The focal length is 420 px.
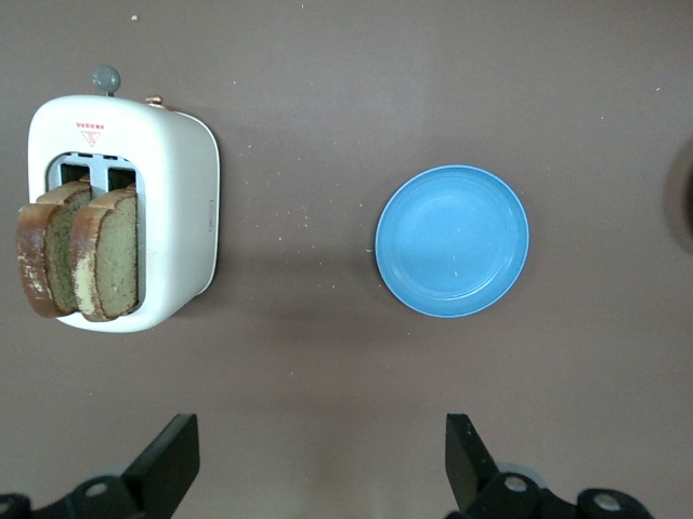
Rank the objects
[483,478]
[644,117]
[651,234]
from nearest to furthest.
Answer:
[483,478] < [644,117] < [651,234]

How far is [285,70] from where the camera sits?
506 mm

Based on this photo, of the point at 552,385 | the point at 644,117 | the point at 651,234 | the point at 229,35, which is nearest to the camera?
the point at 229,35

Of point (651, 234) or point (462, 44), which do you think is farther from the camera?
point (651, 234)

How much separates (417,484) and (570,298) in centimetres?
36.1

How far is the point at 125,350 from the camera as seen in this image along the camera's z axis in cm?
58.1

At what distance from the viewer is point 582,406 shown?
0.619 meters

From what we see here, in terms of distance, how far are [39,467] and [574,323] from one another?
2.658 ft

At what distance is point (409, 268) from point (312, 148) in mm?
199

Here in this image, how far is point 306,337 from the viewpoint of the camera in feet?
1.915

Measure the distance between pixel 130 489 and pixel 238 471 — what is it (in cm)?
58.9

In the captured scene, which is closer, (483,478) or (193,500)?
(483,478)

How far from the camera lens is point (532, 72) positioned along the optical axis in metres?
0.514

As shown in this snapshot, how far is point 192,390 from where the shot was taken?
23.52 inches

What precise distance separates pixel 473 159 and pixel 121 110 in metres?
0.397

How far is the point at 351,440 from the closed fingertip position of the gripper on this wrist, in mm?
500

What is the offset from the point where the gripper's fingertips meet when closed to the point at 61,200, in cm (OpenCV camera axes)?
(-22.5, -11.4, 17.5)

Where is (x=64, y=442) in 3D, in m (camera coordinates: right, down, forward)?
(-0.420, 0.263, 0.611)

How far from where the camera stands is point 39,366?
0.583m

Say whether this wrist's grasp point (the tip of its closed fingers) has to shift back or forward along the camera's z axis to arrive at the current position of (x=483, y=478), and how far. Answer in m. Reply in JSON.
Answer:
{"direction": "back", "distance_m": 0.051}

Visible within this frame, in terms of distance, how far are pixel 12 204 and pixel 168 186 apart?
12.20 inches

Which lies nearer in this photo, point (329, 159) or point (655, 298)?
point (329, 159)

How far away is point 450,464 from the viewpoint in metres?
0.142

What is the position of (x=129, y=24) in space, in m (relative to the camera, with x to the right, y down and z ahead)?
(-0.260, -0.283, 0.490)

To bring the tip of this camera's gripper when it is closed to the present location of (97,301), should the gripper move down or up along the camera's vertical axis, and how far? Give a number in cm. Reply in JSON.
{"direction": "up", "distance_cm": 3.2}

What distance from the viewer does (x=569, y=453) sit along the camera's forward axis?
0.637m

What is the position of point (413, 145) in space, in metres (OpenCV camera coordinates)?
(0.080, -0.150, 0.530)
